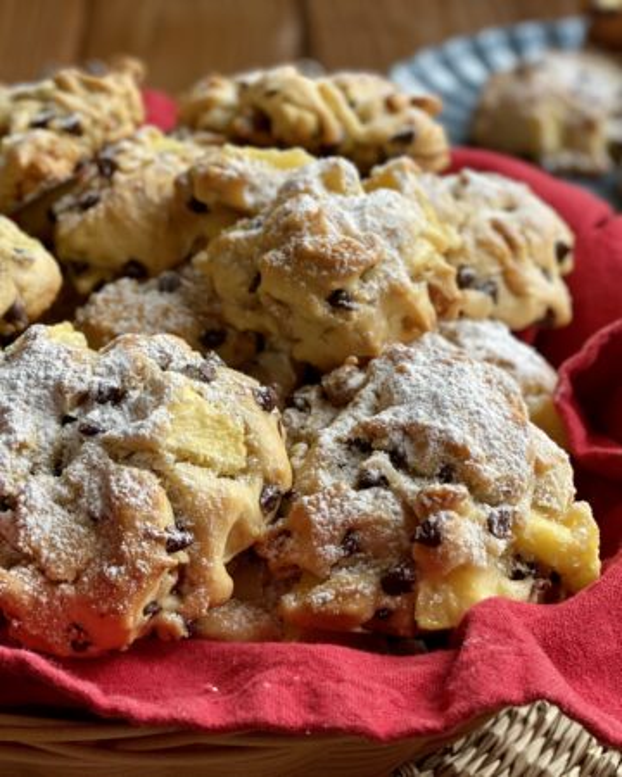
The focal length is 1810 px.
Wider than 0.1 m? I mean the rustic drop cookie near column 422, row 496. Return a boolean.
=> false
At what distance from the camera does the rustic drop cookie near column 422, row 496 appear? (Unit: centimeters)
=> 36.6 cm
